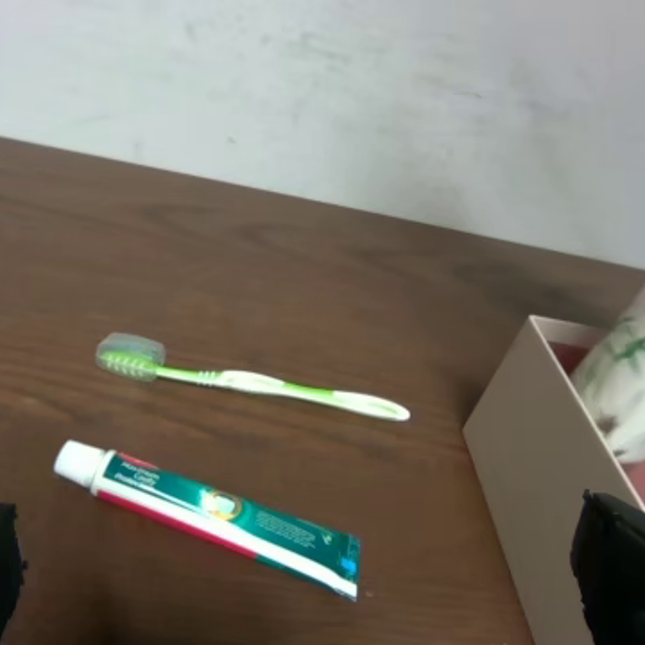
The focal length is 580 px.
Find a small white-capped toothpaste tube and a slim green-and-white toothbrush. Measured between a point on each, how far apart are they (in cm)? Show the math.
Small white-capped toothpaste tube: at (314, 552), depth ≈ 25.8 cm
Slim green-and-white toothbrush: at (131, 355), depth ≈ 33.3 cm
Offset across the image ≈ 13.1 cm
Depth offset = 33.3 - 25.8 = 7.5 cm
Straight-line distance = sqrt(offset across the image^2 + depth offset^2) = sqrt(13.1^2 + 7.5^2) = 15.1 cm
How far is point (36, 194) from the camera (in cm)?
48.1
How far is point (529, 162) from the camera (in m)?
0.593
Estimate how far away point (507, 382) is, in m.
0.316
